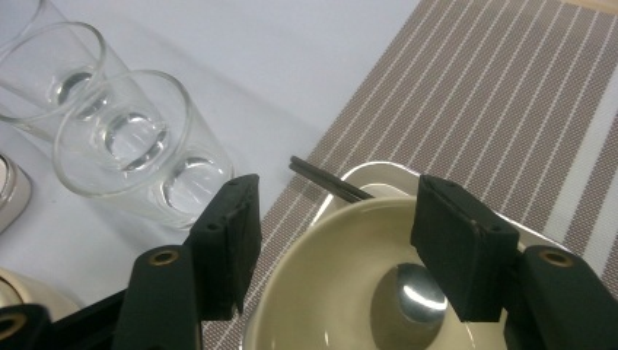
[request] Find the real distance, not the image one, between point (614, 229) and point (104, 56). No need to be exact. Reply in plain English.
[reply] The distance of point (614, 229) from point (104, 56) is about 0.31 metres.
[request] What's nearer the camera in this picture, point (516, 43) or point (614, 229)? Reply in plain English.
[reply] In the comparison between point (516, 43) and point (614, 229), the closer to the camera is point (614, 229).
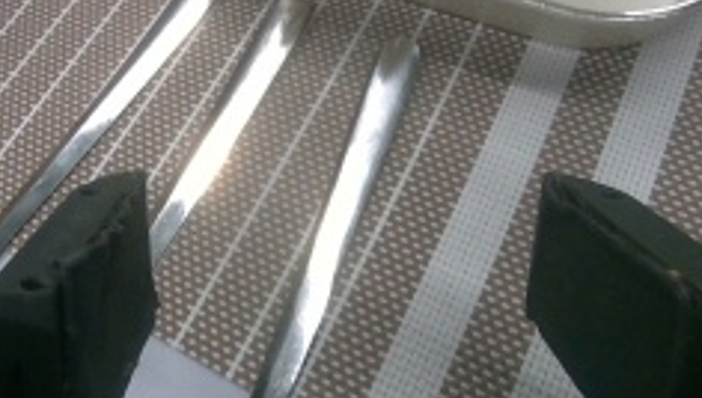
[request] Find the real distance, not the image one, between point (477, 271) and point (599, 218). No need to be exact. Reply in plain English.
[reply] The distance of point (477, 271) from point (599, 218) is about 0.05 metres.
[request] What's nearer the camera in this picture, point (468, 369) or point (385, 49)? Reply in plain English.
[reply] In the comparison between point (468, 369) and point (385, 49), the closer to the camera is point (468, 369).
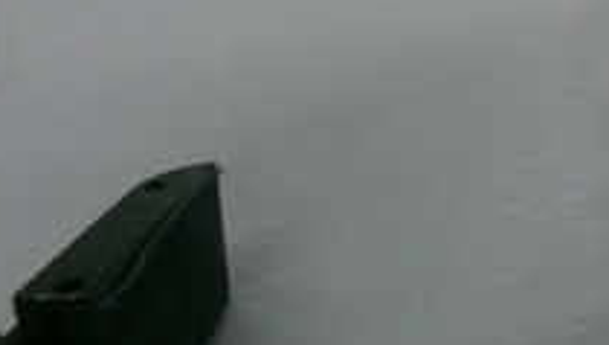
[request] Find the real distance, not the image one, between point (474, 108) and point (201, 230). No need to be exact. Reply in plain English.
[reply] The distance of point (474, 108) from point (201, 230) is about 0.06 metres.
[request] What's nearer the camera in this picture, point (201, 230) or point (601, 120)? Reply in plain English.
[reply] In the comparison between point (201, 230) and point (601, 120), the closer to the camera is point (201, 230).
